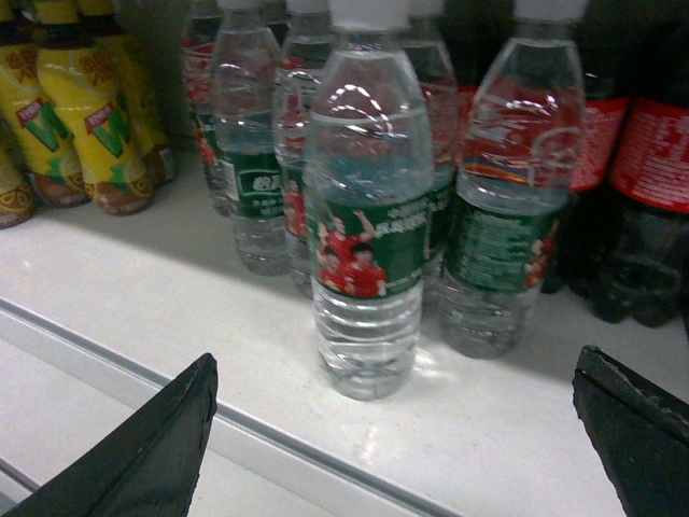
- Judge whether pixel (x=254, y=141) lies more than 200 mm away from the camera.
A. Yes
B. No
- A. Yes
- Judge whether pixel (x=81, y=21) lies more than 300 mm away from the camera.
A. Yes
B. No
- A. Yes
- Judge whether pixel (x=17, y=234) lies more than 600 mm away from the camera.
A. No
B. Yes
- A. No
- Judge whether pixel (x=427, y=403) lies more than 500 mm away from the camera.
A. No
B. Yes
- A. No
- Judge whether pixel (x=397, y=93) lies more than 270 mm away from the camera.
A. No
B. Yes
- A. No
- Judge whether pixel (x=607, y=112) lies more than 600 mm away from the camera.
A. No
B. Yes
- A. No
